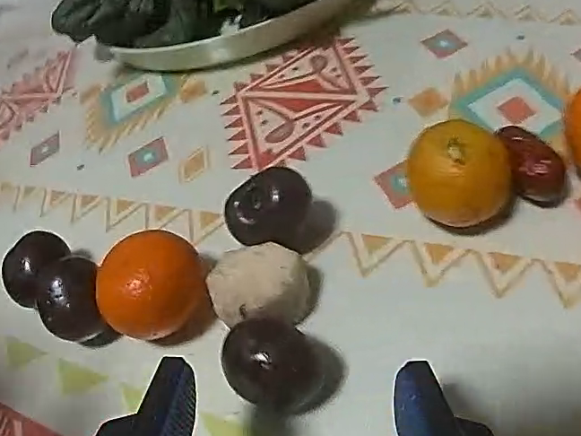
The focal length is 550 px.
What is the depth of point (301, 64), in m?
0.253
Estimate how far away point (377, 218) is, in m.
0.185
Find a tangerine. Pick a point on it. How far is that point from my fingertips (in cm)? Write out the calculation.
Where the fingertips would meet: pixel (295, 381), depth ≈ 12.9 cm
Tangerine: pixel (152, 273), depth ≈ 15.6 cm
Forward = object depth - fingertip depth = 15.6 - 12.9 = 2.7 cm
Right of the fingertips ≈ -4.1 cm
Down from the fingertips ≈ -2.4 cm
Total distance = √(forward² + right² + down²) = √(2.7² + (-4.1)² + (-2.4)²) = 5.5 cm
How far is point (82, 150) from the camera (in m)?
0.256
